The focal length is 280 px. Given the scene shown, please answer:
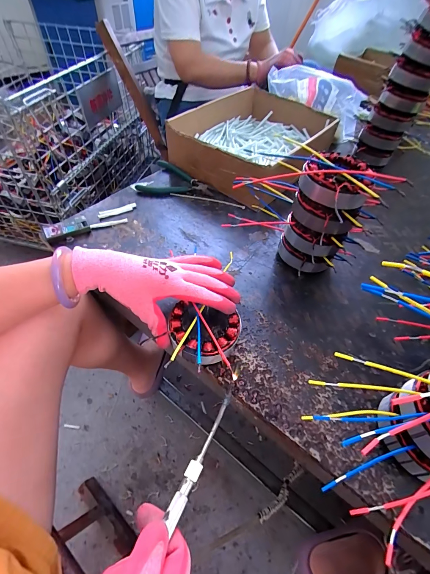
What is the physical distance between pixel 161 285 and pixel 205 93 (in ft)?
2.727

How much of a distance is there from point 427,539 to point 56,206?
1.082 meters

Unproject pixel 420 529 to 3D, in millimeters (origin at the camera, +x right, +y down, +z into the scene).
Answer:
(188, 221, 251)

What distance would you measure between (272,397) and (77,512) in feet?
2.199

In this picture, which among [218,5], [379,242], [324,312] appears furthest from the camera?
[218,5]

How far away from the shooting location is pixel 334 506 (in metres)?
0.701

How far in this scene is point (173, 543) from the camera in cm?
20.5

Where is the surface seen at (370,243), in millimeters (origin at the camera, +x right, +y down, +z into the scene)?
(275, -76, 486)

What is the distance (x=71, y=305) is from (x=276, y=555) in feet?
2.453

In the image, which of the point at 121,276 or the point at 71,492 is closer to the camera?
the point at 121,276

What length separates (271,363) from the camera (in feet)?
1.117

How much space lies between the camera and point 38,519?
1.053ft

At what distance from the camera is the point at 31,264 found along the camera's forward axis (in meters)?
0.290

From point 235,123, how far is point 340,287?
1.562 ft

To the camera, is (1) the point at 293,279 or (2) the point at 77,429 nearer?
(1) the point at 293,279

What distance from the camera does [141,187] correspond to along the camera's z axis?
524 millimetres

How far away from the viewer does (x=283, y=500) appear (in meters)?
0.480

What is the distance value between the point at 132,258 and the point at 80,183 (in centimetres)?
85.9

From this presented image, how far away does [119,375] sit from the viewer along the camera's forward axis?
86.6 cm

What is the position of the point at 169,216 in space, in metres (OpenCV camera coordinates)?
(-0.081, -0.125, 0.488)

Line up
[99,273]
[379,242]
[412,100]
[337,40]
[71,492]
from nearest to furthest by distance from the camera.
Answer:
[99,273], [379,242], [412,100], [71,492], [337,40]

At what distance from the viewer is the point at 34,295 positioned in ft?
0.941

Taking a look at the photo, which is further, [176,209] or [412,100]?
[412,100]
